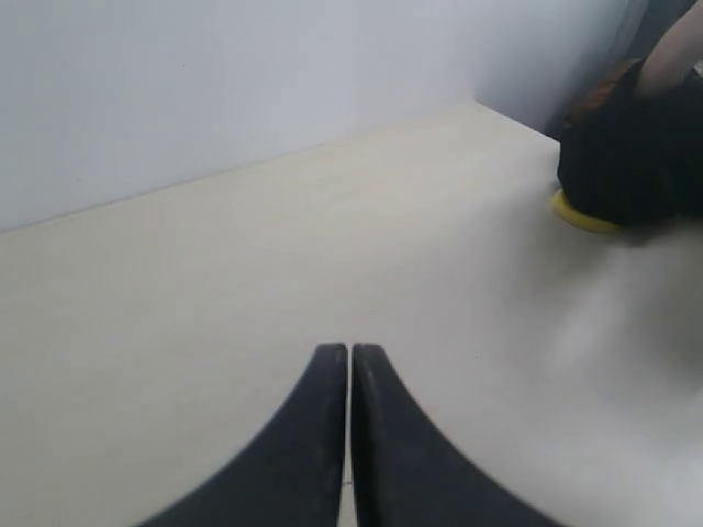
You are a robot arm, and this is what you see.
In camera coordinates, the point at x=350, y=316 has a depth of 0.594m.
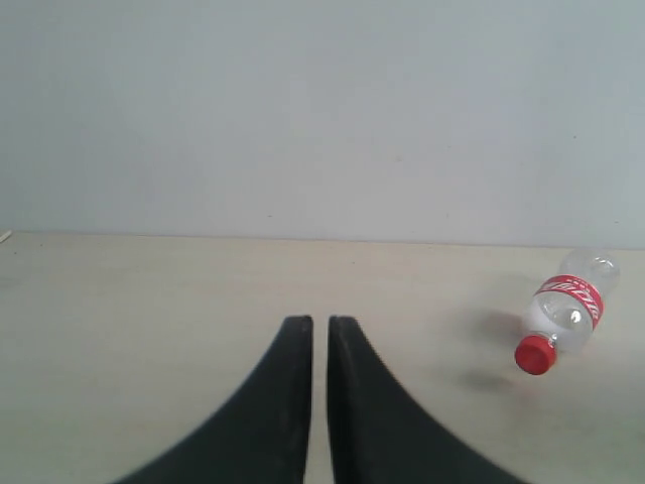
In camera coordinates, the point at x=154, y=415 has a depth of 0.399m.
